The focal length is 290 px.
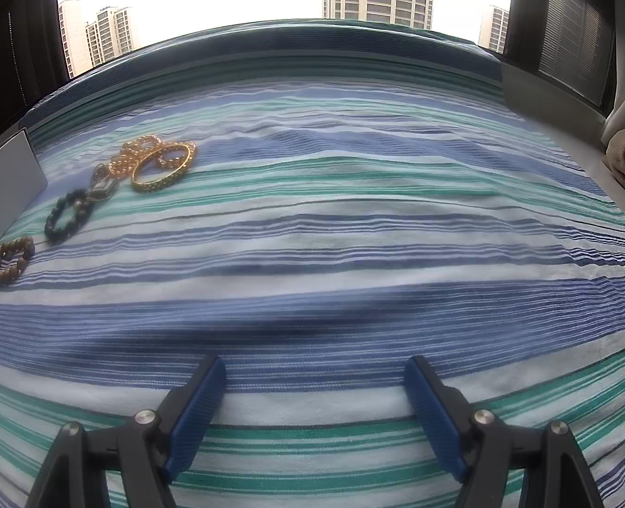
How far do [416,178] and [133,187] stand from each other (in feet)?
0.90

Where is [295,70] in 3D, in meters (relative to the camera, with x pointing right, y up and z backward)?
(-0.036, 0.379, -0.502)

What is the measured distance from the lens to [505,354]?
126mm

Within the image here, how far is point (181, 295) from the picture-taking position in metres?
0.15

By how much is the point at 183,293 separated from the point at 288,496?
0.12m

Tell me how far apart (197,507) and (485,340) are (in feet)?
0.55

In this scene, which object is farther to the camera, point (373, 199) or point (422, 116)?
point (422, 116)

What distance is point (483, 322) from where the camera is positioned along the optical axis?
14.1 cm

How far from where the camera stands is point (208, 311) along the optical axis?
14.8cm

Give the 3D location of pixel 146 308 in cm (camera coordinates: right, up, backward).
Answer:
(-10.0, -3.0, -14.9)

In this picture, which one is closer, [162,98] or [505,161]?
[505,161]

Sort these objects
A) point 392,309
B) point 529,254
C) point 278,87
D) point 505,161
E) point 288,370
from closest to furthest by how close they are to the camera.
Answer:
1. point 288,370
2. point 392,309
3. point 529,254
4. point 505,161
5. point 278,87

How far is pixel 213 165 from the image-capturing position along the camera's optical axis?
10.28 inches

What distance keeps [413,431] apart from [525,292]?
0.12m

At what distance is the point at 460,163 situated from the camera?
0.27 meters

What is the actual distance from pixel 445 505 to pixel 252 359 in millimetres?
117

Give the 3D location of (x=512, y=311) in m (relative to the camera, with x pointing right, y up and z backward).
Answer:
(0.125, -0.033, -0.145)

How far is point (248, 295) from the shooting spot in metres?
0.16

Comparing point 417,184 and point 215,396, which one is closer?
point 215,396

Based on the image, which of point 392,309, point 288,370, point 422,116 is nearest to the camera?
point 288,370

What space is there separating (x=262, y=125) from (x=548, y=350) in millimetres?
356

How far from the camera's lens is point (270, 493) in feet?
0.28

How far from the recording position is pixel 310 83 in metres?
0.47
